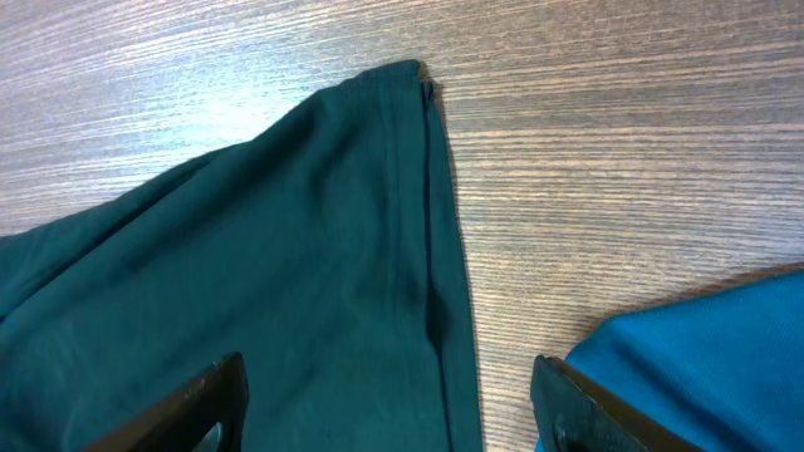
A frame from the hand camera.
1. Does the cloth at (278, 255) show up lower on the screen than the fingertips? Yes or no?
no
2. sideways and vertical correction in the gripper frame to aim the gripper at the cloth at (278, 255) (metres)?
left 0.06 metres; down 0.03 metres
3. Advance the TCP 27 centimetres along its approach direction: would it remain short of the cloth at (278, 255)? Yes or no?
no
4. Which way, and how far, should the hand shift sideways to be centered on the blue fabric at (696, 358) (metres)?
right 0.11 metres
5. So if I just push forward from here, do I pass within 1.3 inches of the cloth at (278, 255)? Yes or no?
no
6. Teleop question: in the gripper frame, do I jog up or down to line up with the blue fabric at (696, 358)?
down
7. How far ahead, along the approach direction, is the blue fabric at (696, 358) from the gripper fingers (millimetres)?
41 millimetres
